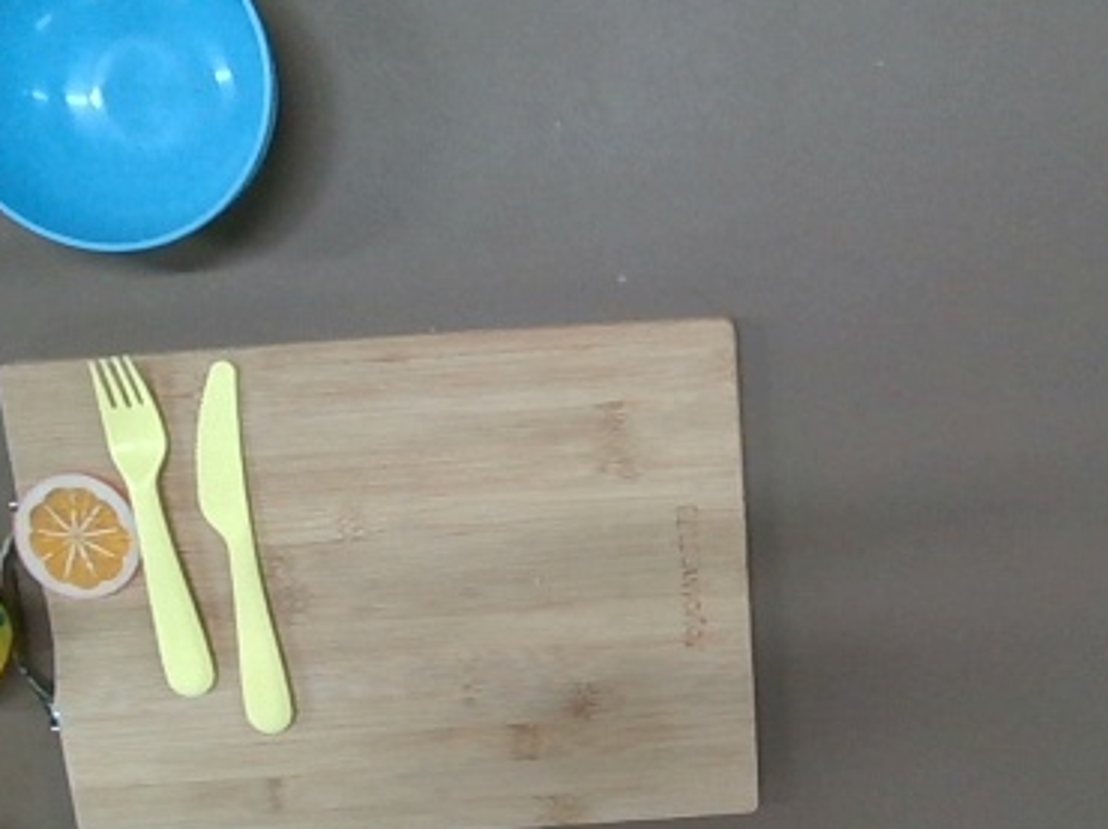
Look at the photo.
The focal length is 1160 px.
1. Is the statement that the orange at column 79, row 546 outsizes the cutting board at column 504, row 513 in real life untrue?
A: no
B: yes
B
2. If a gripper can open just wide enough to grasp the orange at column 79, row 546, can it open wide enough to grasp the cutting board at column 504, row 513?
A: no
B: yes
A
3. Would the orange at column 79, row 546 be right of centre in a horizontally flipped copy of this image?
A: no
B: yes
B
